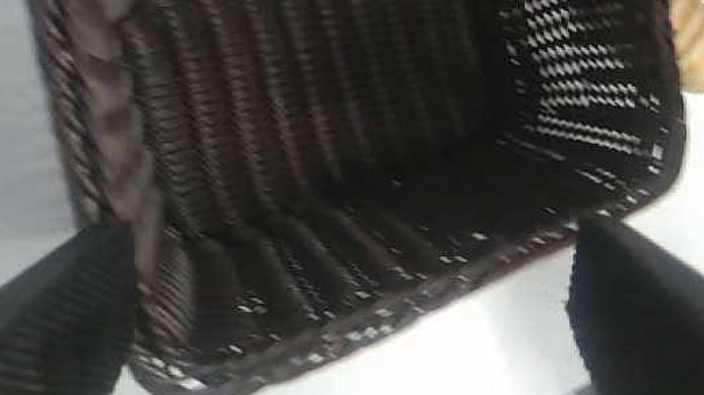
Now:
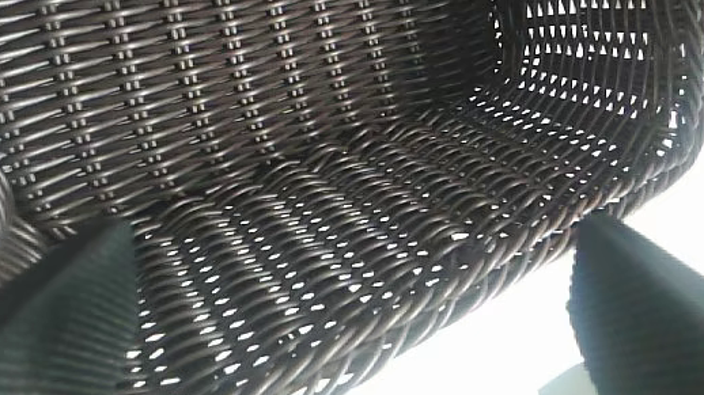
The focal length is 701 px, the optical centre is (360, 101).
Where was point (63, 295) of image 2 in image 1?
on the gripper
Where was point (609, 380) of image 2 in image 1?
on the gripper
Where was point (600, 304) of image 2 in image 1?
on the gripper
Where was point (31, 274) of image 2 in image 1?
on the gripper
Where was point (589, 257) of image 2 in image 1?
on the gripper
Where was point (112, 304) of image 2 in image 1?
on the gripper
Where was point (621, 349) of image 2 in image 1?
on the gripper
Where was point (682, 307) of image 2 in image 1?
on the gripper
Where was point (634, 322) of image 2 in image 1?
on the gripper
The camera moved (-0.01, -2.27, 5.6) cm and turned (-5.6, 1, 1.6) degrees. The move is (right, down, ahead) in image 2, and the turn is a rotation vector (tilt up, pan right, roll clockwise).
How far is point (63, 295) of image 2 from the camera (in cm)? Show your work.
In image 1: it moves with the camera, so can't triangulate
Depth ≈ 8.8 cm
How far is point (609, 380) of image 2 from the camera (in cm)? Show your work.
In image 1: it moves with the camera, so can't triangulate
Depth ≈ 11.3 cm
